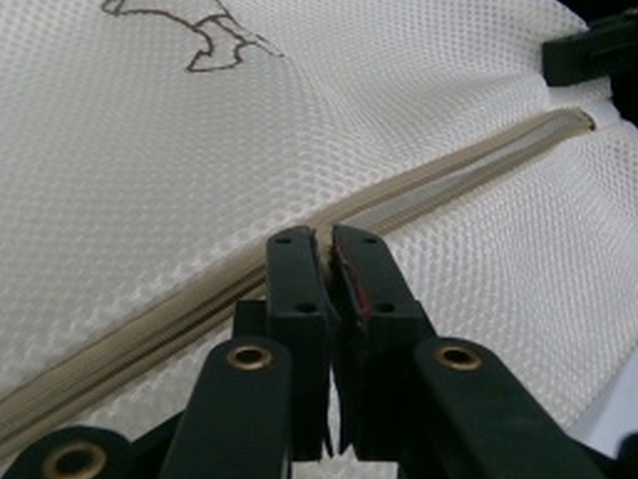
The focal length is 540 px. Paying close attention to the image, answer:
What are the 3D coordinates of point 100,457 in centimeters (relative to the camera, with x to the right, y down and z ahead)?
(-2.4, 2.4, 5.7)

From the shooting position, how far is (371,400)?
81 millimetres

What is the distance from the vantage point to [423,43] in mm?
290

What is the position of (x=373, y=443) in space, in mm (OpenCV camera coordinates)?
(8, 31, 82)

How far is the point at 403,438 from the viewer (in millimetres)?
82

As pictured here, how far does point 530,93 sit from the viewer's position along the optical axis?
280 mm

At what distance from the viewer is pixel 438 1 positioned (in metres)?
0.30

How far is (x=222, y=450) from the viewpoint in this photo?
0.06 meters

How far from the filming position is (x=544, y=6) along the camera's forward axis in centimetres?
31.0

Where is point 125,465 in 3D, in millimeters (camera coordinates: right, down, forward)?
(-21, 25, 57)

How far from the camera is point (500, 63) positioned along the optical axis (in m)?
0.29

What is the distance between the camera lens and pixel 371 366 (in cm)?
8.0
